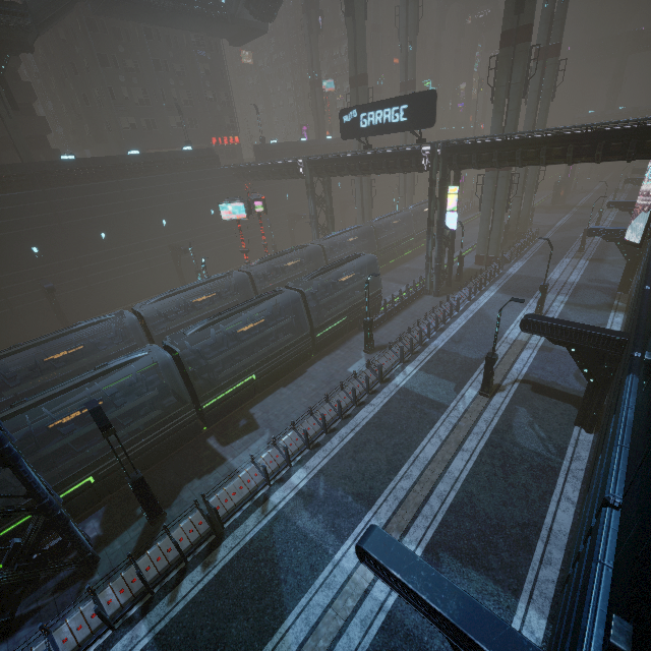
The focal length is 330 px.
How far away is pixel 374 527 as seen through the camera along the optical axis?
7.13 meters

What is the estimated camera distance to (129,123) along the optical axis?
1553 inches

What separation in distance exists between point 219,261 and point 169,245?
22.1ft

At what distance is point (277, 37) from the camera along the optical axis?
73.8 meters

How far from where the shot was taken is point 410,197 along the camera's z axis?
4775 cm

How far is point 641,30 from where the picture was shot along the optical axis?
7781cm

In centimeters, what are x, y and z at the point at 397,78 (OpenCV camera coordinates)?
(1623, -5584, 7369)

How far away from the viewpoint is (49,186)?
93.5ft

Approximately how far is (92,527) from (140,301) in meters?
27.1

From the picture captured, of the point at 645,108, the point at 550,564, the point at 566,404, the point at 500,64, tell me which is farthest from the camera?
the point at 645,108

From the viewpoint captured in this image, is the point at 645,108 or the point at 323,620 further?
the point at 645,108

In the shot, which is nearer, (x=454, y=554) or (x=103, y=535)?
(x=454, y=554)

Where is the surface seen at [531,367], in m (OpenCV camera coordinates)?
(12.00, 2.46, 18.97)

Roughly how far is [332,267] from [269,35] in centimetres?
8238

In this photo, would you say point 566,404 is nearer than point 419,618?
No

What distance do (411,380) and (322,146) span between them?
44257 mm

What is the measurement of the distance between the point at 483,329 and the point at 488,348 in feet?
8.48

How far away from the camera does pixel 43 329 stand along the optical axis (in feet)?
100.0

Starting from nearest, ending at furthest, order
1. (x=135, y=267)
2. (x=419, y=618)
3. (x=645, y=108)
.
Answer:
1. (x=419, y=618)
2. (x=135, y=267)
3. (x=645, y=108)

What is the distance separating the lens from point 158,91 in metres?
40.7

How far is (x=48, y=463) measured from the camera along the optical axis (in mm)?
13891

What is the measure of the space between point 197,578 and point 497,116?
3715 cm

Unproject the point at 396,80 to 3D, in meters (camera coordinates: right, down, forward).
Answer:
(15.99, -55.33, 73.62)
